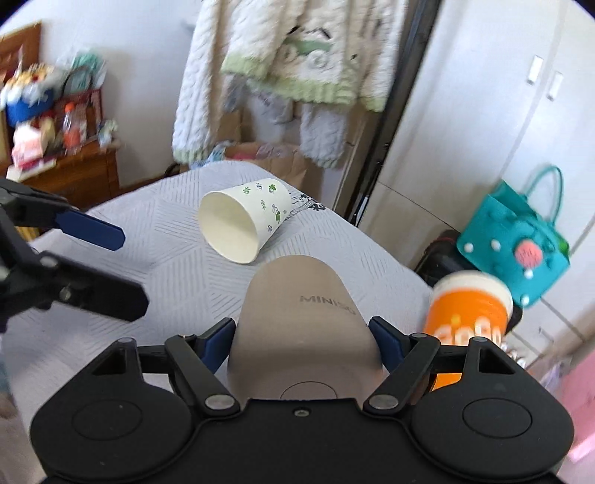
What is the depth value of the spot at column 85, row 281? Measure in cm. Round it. 8 cm
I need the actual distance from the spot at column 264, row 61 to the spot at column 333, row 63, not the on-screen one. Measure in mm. 166 mm
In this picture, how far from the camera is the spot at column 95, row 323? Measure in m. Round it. 0.18 m
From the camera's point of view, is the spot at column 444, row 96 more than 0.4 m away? yes
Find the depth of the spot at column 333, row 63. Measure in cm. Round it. 52 cm
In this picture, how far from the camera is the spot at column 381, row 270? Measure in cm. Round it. 30 cm
